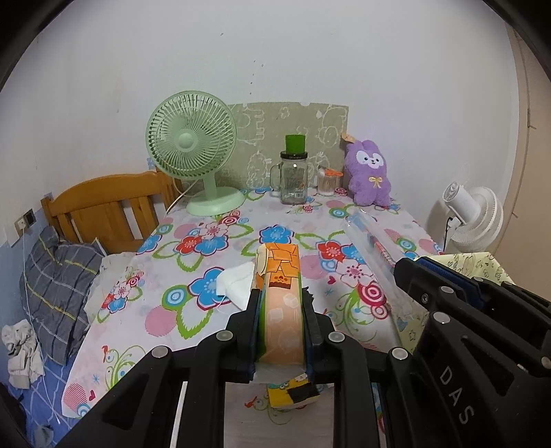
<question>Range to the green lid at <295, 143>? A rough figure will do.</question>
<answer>50 cm</answer>
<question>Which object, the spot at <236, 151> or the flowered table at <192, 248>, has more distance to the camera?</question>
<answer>The spot at <236, 151></answer>
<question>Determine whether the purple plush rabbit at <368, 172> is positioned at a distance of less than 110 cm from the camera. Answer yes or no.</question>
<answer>Yes</answer>
